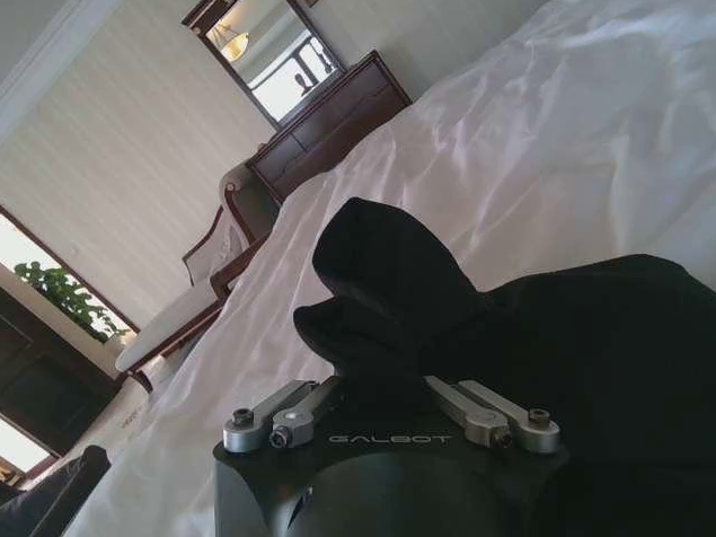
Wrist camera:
Along the viewing direction, how far away is pixel (382,34)?
3.18 m
Estimate how far from the lens pixel (69,437) is.
3.91 m
I need the actual distance from pixel (382,34) to pixel (69,437), not the on-screen one.
4.30 m
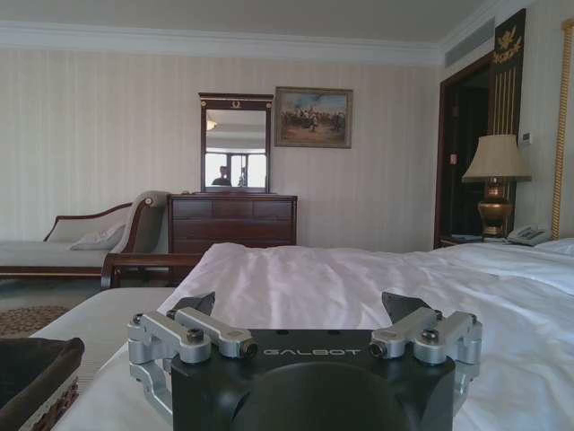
Along the viewing direction, how far away is pixel (167,202)?
3.14 m
Estimate how far from the lens pixel (88,291) is.
3.06 m
I need the actual distance from pixel (304,189) to pixel (167,202), not the on-screen one.
1.39 m
